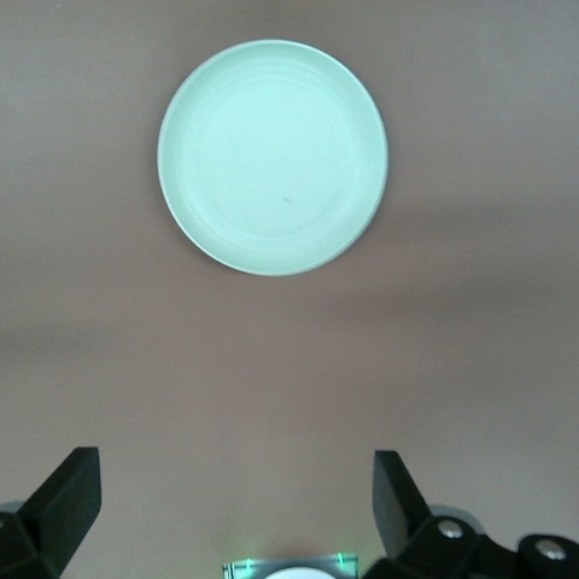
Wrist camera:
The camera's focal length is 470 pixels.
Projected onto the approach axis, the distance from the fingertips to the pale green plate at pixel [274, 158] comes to 33.5 cm.
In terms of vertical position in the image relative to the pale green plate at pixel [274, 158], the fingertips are further down.
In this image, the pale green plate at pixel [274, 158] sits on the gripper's right.
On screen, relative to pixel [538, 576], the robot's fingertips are higher.
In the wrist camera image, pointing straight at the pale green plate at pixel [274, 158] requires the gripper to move up.
